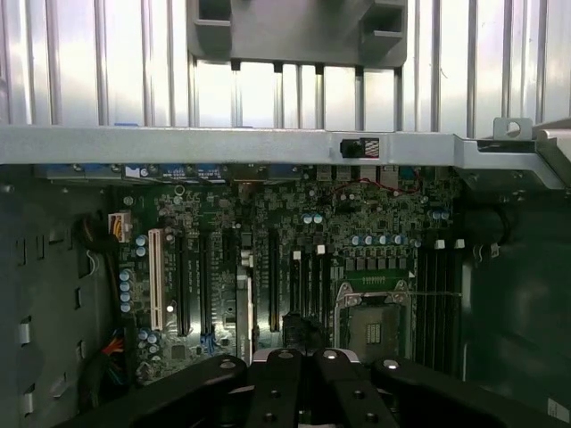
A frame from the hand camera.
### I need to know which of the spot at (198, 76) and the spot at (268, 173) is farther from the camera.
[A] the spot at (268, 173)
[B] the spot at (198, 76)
B

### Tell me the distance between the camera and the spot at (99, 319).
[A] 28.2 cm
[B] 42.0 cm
A

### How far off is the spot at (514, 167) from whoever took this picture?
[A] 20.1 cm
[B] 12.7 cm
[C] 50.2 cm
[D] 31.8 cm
A

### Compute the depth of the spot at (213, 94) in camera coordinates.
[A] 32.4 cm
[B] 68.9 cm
A

